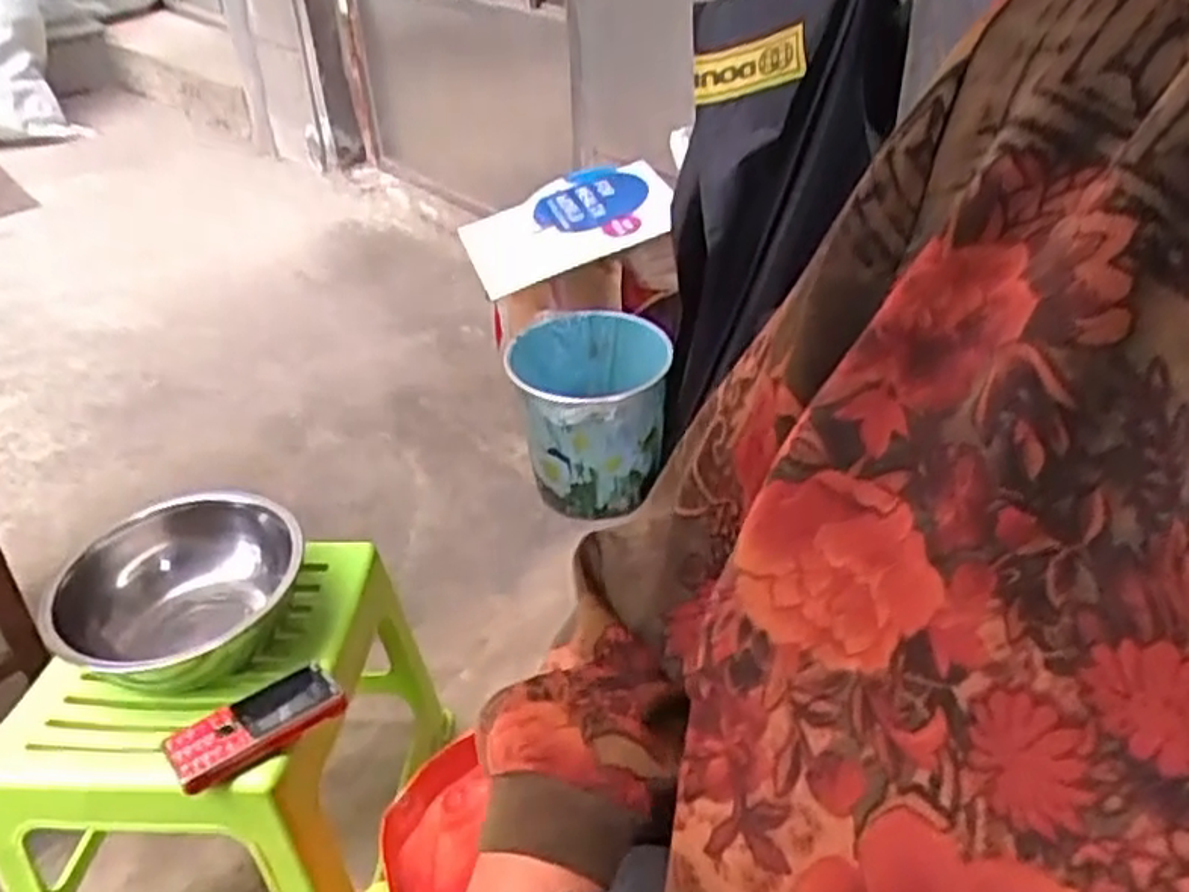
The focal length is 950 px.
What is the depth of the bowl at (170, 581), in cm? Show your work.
Endpoints: (47, 592), (290, 592)
True size ≈ 20.8 cm
Size in pixels = 290 - 47 = 243 px
Distance = focal length · true size / size in pixels = 950 · 20.8 / 243 = 81.3 cm
